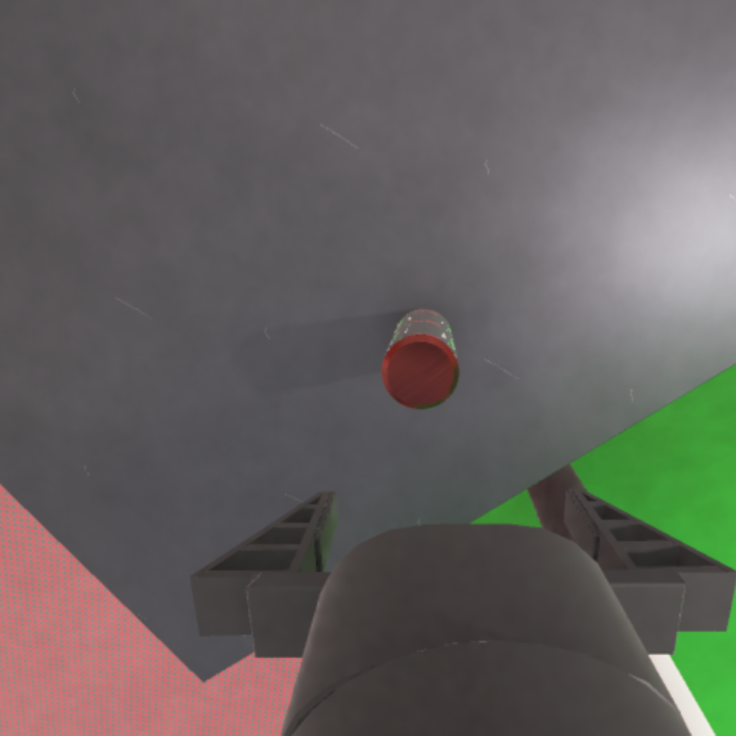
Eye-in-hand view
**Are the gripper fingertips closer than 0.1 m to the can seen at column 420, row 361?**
no

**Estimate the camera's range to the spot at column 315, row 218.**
around 0.416 m

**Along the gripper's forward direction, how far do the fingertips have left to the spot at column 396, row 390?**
around 0.154 m

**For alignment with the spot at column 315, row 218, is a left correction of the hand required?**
yes

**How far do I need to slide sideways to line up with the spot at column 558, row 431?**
right by 0.129 m

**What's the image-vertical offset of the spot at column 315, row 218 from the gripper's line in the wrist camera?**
up by 0.112 m

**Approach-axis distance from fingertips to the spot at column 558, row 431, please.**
around 0.284 m

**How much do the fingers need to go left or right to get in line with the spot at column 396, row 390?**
left by 0.027 m

